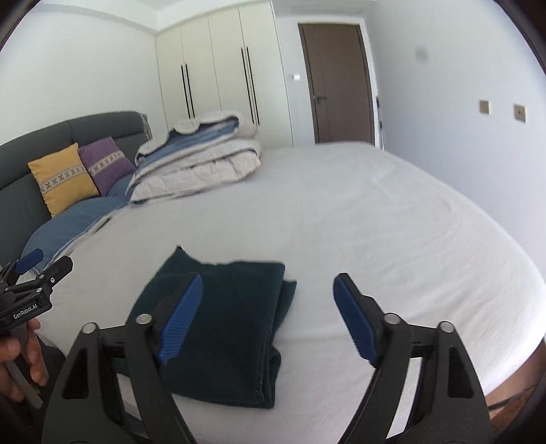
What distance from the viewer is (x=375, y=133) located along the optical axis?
8.164 ft

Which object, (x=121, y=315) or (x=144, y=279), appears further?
(x=144, y=279)

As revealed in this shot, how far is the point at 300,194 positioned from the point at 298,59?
254.3 centimetres

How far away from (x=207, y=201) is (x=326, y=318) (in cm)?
63.2

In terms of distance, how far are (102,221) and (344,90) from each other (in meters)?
2.959

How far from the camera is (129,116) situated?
149.1 centimetres

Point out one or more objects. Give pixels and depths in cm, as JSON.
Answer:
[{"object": "bed", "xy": [375, 212], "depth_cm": 52.2}, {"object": "dark green garment", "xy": [225, 328], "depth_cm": 24.5}]

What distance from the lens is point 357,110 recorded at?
2416 millimetres

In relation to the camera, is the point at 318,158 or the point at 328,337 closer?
the point at 328,337

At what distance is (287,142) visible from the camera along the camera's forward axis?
229.4 cm

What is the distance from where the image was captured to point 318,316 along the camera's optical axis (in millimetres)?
284

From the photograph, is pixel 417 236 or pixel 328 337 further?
pixel 417 236

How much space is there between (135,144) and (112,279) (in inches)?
63.72

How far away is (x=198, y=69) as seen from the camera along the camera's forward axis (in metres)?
1.937

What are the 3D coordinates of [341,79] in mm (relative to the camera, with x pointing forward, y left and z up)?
(2248, -996, 1888)

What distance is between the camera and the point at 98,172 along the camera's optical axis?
1.020m

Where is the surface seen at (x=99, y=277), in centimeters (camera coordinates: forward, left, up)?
(42.3, 45.5, -15.8)

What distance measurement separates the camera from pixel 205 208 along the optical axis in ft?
2.367
